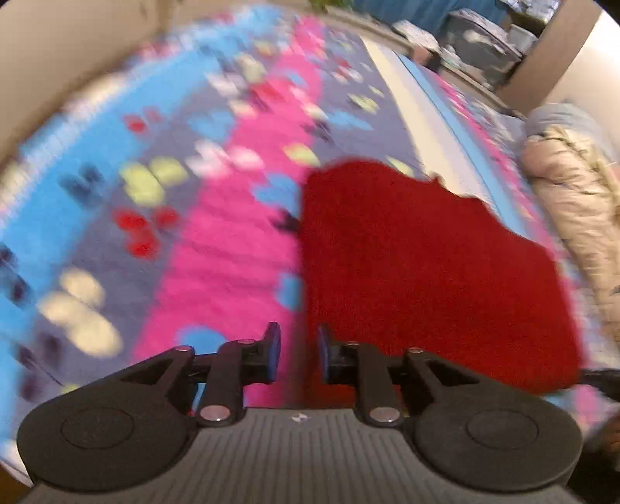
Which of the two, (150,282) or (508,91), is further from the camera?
(508,91)

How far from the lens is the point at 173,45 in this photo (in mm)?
485

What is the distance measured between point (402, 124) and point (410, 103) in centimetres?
21.1

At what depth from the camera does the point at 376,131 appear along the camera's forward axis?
0.492 meters

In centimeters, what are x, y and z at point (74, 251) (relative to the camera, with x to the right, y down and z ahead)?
(-19.8, -0.7, 19.5)

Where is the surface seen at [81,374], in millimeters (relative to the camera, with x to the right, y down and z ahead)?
(-159, 83, 152)

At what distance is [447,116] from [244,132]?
2.472 feet

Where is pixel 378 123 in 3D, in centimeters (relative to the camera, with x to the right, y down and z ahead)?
(15.3, -27.0, 51.7)

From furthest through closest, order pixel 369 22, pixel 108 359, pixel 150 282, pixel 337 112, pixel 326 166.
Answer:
pixel 369 22 > pixel 337 112 > pixel 326 166 > pixel 150 282 > pixel 108 359

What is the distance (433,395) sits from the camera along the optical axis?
0.211 ft

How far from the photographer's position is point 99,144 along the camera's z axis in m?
0.266

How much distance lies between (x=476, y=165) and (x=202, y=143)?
2.122 feet

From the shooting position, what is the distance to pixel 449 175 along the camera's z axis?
0.502 metres

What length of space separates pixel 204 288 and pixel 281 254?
79mm

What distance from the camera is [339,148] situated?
1.346ft

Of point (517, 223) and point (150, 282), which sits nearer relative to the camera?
point (150, 282)

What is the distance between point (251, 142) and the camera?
352mm

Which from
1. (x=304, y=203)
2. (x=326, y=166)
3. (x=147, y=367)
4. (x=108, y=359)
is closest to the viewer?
(x=147, y=367)

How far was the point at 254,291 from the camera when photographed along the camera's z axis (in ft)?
0.783

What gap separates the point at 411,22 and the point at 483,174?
7.032ft

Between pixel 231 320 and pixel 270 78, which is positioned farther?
pixel 270 78

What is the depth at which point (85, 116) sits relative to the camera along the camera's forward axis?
28.3cm

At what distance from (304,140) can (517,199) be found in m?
0.651
